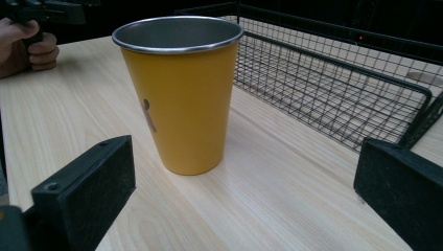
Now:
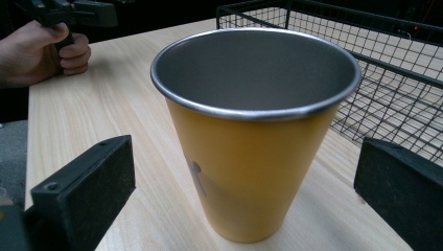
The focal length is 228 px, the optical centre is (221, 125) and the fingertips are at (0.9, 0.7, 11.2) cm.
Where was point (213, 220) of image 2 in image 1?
[168, 158]
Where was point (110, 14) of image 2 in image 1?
[78, 13]
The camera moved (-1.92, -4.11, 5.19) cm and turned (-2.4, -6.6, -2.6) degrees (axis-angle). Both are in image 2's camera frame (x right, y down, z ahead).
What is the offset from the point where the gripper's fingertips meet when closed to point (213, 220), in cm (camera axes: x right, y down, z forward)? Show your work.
In image 1: (168, 158)
Lens distortion: small
Without the rotation = (168, 158) rotated by (2.4, 6.6, 2.6) degrees = (194, 146)
Disparity in y = 146 - 220 = -74 px
Pixels from centre = 146 - 125 = 21 px
Depth = (focal length × move down - pixels from centre × move ahead) / disparity = (228 × (-4.11) - 21 × 5.19) / (-74) = (-937.08 - 108.99) / (-74) = -1046.07 / (-74) = 14.1 cm
Right of the camera = (x - centre x) × depth / focal length = (213 - 221) × 14.1 / 228 = -0.5 cm
Down from the camera = (y - centre y) × depth / focal length = (220 - 125) × 14.1 / 228 = 5.9 cm
From the fingertips = (right, down, depth) - fingertips = (-0.5, 5.9, 14.1) - (0.9, 0.7, 11.2) = (-1.4, 5.2, 2.9) cm
Would the fingertips close on that exact spot? no
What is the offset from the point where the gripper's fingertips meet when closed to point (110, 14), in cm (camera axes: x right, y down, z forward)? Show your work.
In image 1: (78, 13)
Lens distortion: small, but the point shifts too little to triangulate reliably
Depth ≈ 25.4 cm
Right of the camera ≈ -12.5 cm
Down from the camera ≈ -12.5 cm
From the fingertips = (right, down, depth) - fingertips = (-12.5, -12.5, 25.4) - (0.9, 0.7, 11.2) = (-13.4, -13.2, 14.2) cm
Would the fingertips close on that exact spot? no
